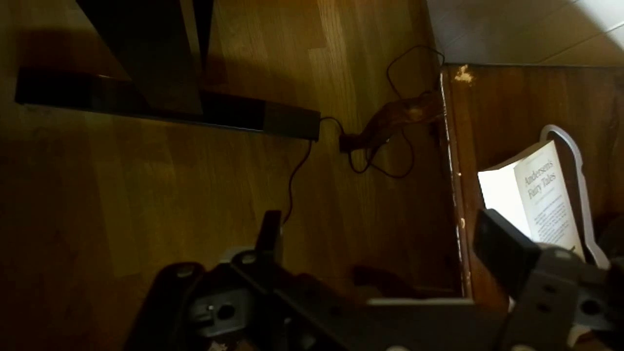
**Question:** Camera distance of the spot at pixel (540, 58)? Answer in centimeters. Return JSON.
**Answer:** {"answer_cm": 75.9}

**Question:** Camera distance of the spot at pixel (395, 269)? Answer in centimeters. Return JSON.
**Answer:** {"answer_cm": 101.4}

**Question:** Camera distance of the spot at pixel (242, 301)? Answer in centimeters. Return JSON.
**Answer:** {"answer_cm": 11.2}

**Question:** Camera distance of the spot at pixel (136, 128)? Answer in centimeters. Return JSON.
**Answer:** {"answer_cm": 88.3}

